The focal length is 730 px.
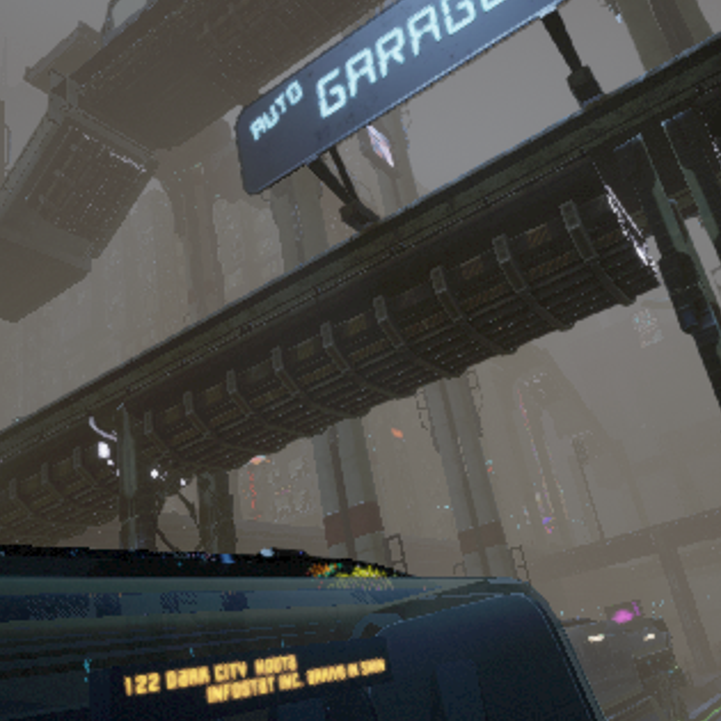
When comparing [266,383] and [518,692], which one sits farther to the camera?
[266,383]

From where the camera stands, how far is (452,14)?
12023 mm

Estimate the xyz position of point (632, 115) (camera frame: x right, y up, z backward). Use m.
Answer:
(4.63, 4.12, -12.16)

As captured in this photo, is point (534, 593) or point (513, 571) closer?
point (513, 571)

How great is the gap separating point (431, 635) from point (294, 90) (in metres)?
10.3

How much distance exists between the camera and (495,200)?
43.7 ft

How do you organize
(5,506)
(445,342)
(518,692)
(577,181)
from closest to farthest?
1. (518,692)
2. (577,181)
3. (445,342)
4. (5,506)

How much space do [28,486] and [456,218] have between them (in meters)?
13.5

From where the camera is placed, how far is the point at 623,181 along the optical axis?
546 inches

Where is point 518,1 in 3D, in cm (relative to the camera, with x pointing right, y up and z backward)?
(248, 555, -1130)

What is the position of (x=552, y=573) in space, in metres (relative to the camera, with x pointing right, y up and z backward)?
(17.88, -19.61, -65.96)

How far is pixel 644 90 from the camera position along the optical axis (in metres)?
11.6

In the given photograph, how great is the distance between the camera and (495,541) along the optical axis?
33.5 meters

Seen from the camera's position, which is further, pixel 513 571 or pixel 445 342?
pixel 513 571

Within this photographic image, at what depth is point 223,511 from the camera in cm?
1961

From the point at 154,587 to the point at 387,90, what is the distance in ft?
33.6

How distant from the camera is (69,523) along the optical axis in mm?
20828

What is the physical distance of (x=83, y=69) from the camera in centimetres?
3161

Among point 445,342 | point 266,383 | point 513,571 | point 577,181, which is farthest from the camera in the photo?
point 513,571

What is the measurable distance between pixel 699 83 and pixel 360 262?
6853 mm

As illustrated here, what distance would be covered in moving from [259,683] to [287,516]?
6448 centimetres

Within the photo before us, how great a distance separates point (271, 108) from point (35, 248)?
25094mm

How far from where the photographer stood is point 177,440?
17.4m
